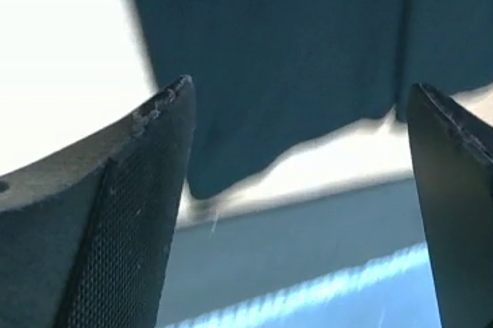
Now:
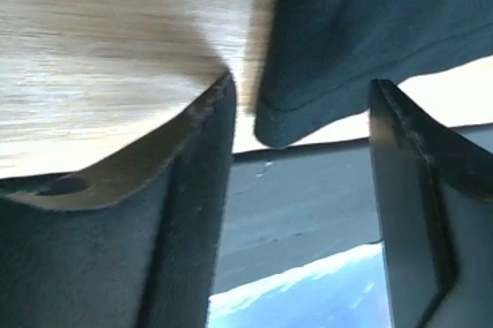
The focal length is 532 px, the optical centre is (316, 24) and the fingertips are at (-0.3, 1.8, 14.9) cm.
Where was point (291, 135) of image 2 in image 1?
[204, 190]
